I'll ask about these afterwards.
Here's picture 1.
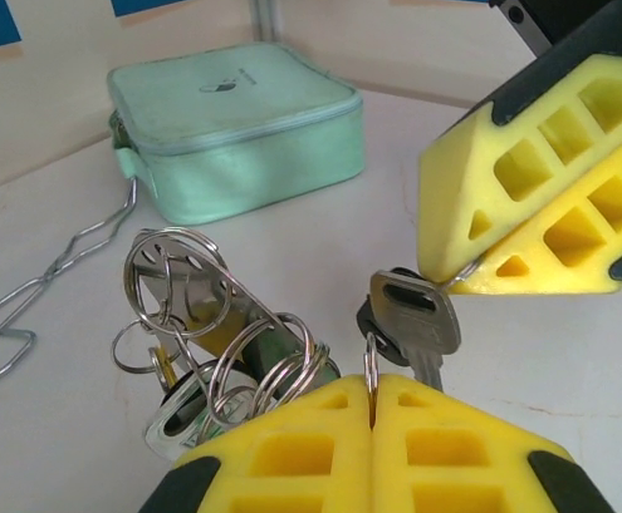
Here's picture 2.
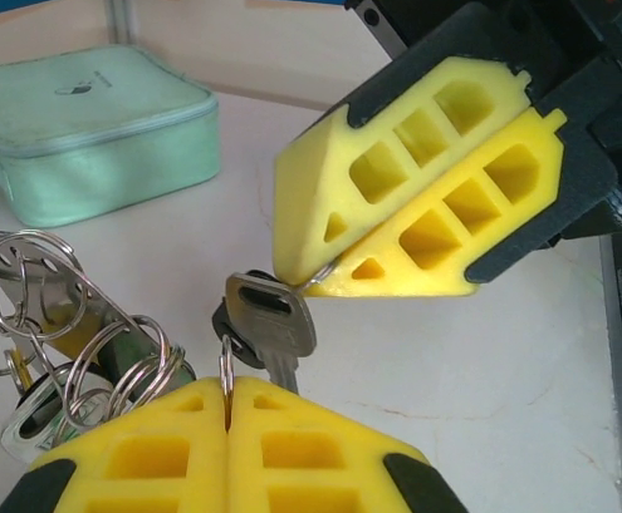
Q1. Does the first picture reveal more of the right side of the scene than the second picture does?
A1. no

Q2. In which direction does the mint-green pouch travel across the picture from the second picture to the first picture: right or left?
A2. right

